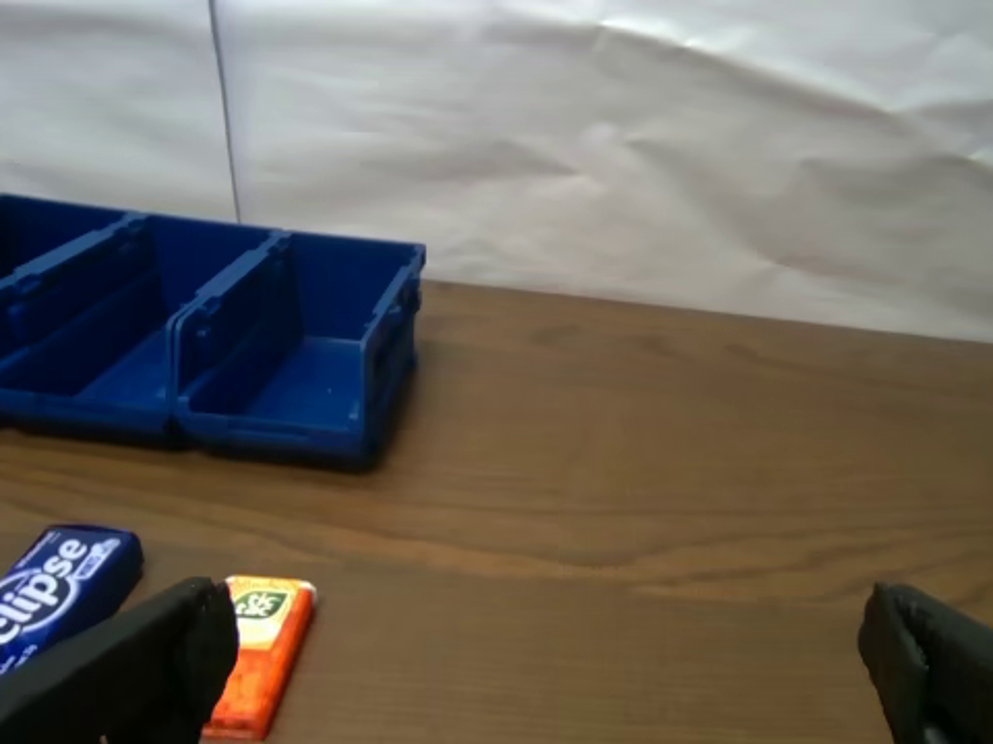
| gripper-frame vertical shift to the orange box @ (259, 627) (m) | 0.14 down |
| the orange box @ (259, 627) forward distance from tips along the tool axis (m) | 0.11 |
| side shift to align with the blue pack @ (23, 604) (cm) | 20 to the left |
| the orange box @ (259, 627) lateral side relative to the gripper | left |
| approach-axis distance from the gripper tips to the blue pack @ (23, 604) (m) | 0.10 |
